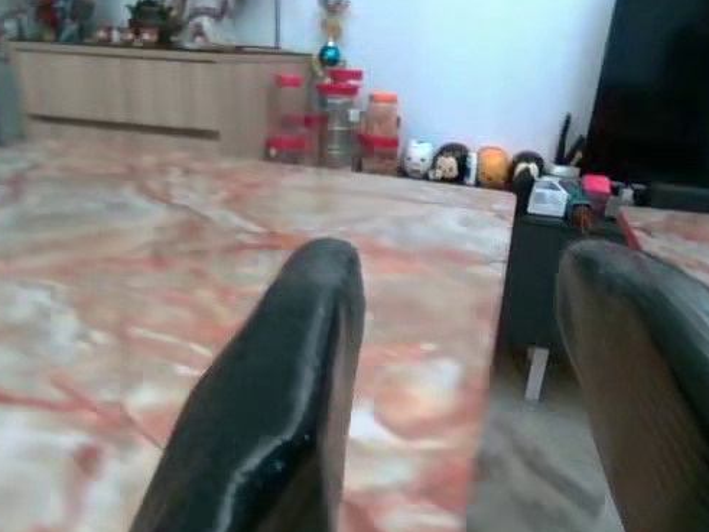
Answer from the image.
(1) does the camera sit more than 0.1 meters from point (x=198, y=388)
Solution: Nope
